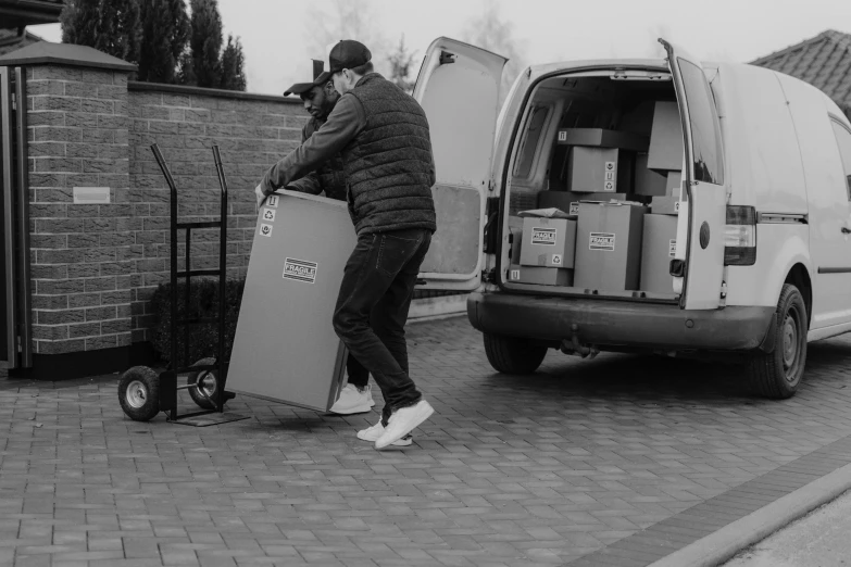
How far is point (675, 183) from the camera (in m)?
8.16
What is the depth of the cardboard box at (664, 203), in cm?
791.0
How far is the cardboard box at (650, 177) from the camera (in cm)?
872.7
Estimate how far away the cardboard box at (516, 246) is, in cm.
810.9
